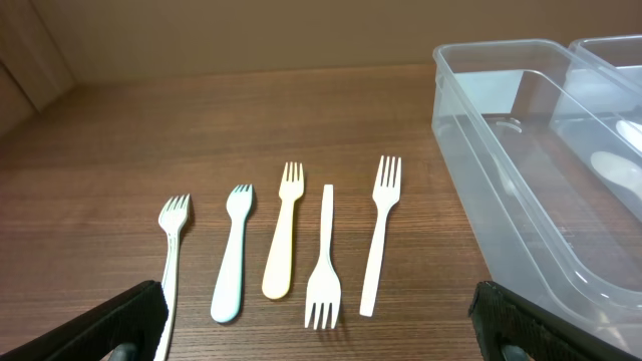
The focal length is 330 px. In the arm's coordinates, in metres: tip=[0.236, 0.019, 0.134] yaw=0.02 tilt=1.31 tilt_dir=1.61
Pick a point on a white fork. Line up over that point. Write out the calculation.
White fork: at (386, 192)
Where the gripper would land: below the picture
Gap right in the picture: about 0.056 m
Gap up in the picture: about 0.197 m
Picture right, in the arm's axes = (cos(yaw), sin(yaw)) = (cos(0.02), sin(0.02)) = (1.000, 0.020)
Picture up, in the arm's axes = (-sin(yaw), cos(yaw)) = (-0.020, 1.000)
Move = gap right * picture right + gap up * picture up = 0.056 * (1.000, 0.020) + 0.197 * (-0.020, 1.000) = (0.052, 0.198) m
Goal = tip + move = (0.236, 0.019) + (0.052, 0.198) = (0.288, 0.217) m
Length of the move = sqrt(0.052^2 + 0.198^2) = 0.205 m
Lined up to begin with (within 0.02 m)? 0.205 >= 0.02, so no
